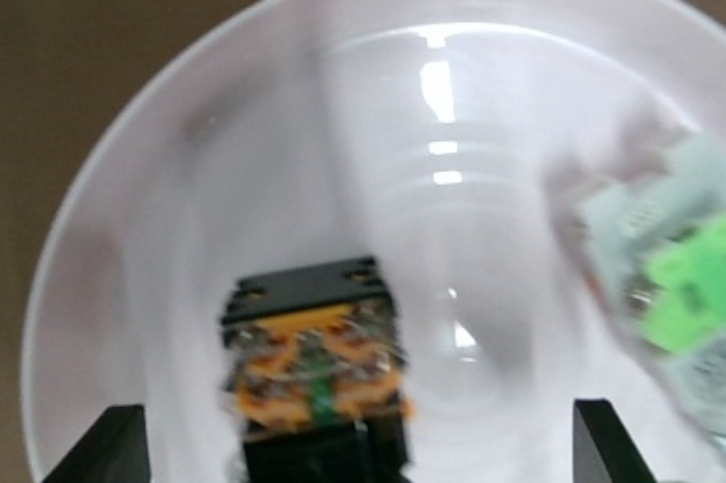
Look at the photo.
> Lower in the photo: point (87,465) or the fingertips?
In the photo, point (87,465) appears lower than the fingertips.
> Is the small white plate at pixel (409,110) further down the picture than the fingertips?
No.
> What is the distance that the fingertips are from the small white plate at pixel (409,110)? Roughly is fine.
Looks like 7 centimetres.
